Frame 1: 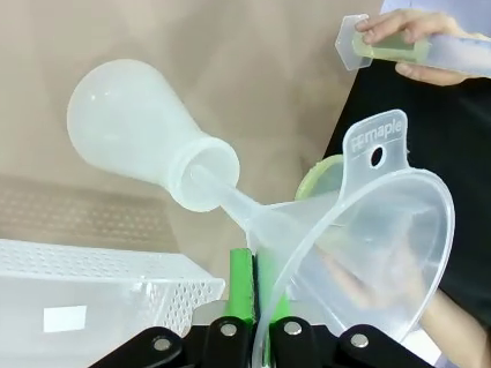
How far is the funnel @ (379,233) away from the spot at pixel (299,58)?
0.364 m

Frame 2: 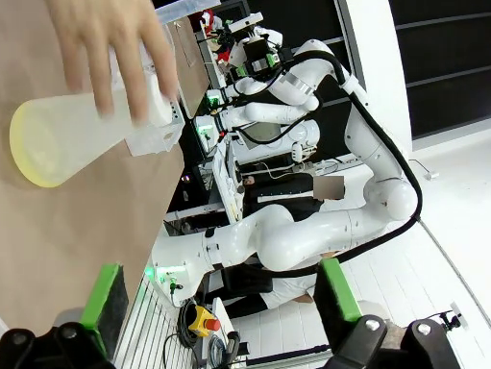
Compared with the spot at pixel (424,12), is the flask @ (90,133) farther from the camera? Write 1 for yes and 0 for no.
0

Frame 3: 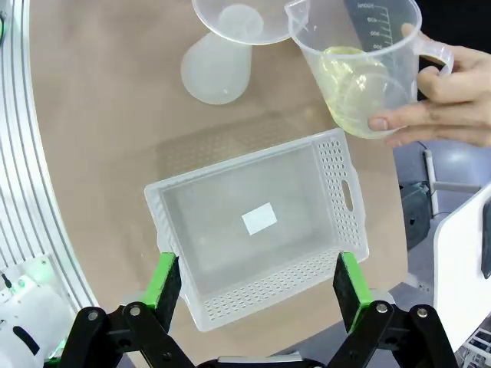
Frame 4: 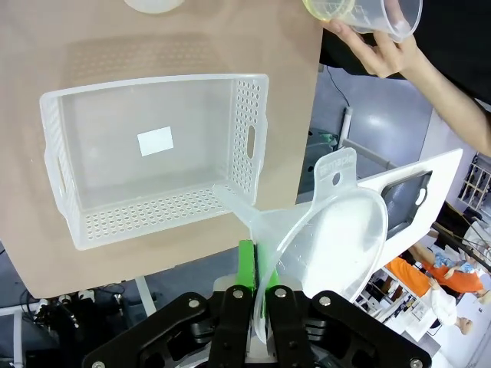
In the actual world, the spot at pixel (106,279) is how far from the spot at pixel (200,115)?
0.345 m

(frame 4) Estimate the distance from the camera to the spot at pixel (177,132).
0.407 m

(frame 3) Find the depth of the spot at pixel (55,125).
0.344 m

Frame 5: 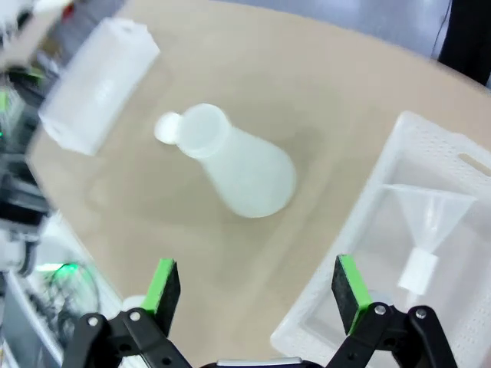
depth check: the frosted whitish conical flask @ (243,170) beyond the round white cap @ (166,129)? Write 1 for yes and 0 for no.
0

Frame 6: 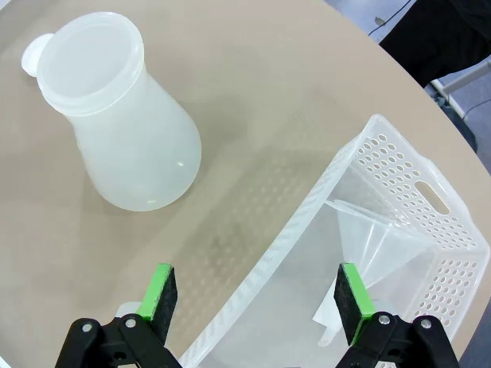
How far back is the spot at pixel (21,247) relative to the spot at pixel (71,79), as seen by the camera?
0.131 m

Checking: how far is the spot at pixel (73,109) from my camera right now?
0.097 m

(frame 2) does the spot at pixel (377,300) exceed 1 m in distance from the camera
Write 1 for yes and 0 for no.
1

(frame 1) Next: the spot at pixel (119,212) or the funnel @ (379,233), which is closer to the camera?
the funnel @ (379,233)

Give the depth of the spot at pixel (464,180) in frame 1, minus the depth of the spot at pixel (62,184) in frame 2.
0.076 m

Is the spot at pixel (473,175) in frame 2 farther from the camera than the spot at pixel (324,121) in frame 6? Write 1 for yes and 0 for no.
1

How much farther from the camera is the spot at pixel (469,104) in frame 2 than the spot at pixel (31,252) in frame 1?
3.878 m

